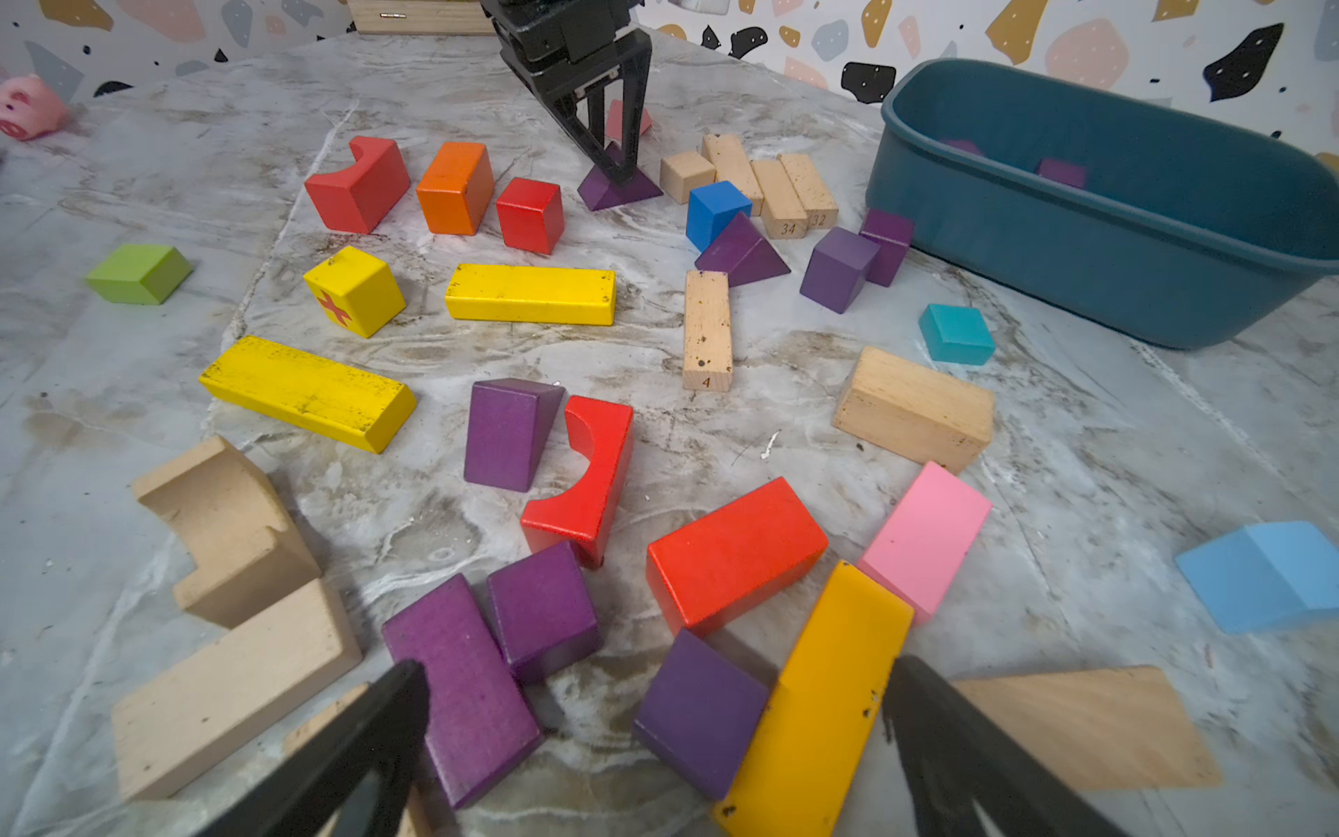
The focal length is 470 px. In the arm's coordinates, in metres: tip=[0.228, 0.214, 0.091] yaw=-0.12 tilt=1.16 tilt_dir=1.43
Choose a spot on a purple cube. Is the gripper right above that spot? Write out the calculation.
Purple cube: at (704, 702)
Spot straight below the gripper: (657, 724)
Offset right in the picture: about 0.014 m
Offset up in the picture: about 0.005 m
Picture right, in the arm's axes = (cos(yaw), sin(yaw)) = (cos(-0.12), sin(-0.12)) = (0.993, -0.120)
Picture up, in the arm's axes = (-sin(yaw), cos(yaw)) = (0.120, 0.993)
Move = offset right * picture right + offset up * picture up = 0.014 * (0.993, -0.120) + 0.005 * (0.120, 0.993) = (0.015, 0.003) m
New position = tip + move = (0.228, 0.214) + (0.015, 0.003) = (0.243, 0.217) m
Length of the move = sqrt(0.015^2 + 0.003^2) = 0.015 m
Lined up (within 0.02 m)? 0.015 < 0.02, so yes
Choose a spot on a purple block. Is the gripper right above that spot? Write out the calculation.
Purple block: at (485, 734)
Spot straight below the gripper: (657, 724)
Offset right in the picture: about -0.050 m
Offset up in the picture: about -0.001 m
Picture right, in the arm's axes = (cos(yaw), sin(yaw)) = (cos(-0.12), sin(-0.12)) = (0.993, -0.120)
Picture up, in the arm's axes = (-sin(yaw), cos(yaw)) = (0.120, 0.993)
Move = offset right * picture right + offset up * picture up = -0.050 * (0.993, -0.120) + (-0.001) * (0.120, 0.993) = (-0.050, 0.005) m
New position = tip + move = (0.228, 0.214) + (-0.050, 0.005) = (0.178, 0.219) m
Length of the move = sqrt((-0.050)^2 + 0.005^2) = 0.050 m
Lined up (within 0.02 m)? 0.050 >= 0.02, so no
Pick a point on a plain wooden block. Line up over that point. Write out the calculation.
Plain wooden block: at (909, 408)
Spot straight below the gripper: (657, 724)
Offset right in the picture: about 0.108 m
Offset up in the picture: about 0.112 m
Picture right, in the arm's axes = (cos(yaw), sin(yaw)) = (cos(-0.12), sin(-0.12)) = (0.993, -0.120)
Picture up, in the arm's axes = (-sin(yaw), cos(yaw)) = (0.120, 0.993)
Move = offset right * picture right + offset up * picture up = 0.108 * (0.993, -0.120) + 0.112 * (0.120, 0.993) = (0.121, 0.098) m
New position = tip + move = (0.228, 0.214) + (0.121, 0.098) = (0.349, 0.312) m
Length of the move = sqrt(0.121^2 + 0.098^2) = 0.156 m
Lined up before the move (within 0.02 m)? 0.156 >= 0.02, so no
